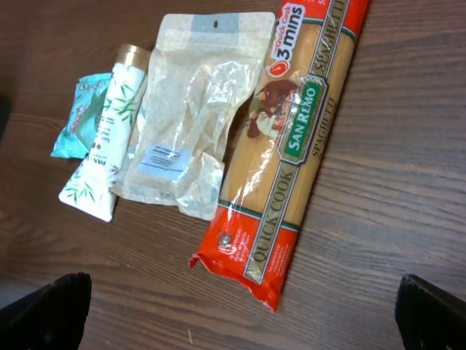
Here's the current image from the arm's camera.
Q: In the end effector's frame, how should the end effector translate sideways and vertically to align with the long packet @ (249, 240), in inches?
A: It's 0.2 inches right and 3.4 inches down.
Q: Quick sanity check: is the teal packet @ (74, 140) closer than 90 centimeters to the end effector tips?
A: yes
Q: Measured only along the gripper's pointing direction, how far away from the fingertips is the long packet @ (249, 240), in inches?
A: Still 5.7 inches.
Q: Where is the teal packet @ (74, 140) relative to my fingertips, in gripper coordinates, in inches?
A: The gripper should go 8.4 inches left, 2.2 inches down and 12.3 inches forward.
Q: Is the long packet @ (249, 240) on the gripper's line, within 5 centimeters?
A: no
